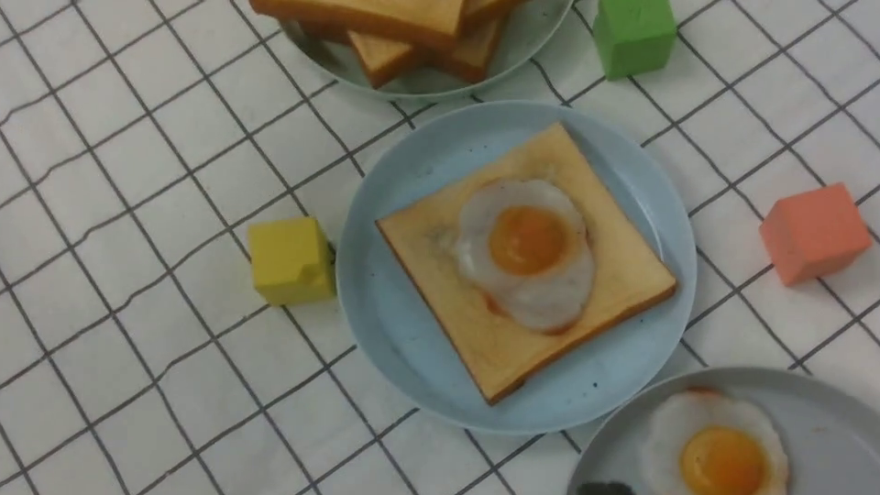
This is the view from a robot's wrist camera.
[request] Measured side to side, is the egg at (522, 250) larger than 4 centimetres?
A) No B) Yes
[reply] B) Yes
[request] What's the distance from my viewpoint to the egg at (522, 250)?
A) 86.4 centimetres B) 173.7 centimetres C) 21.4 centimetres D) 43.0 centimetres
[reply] D) 43.0 centimetres
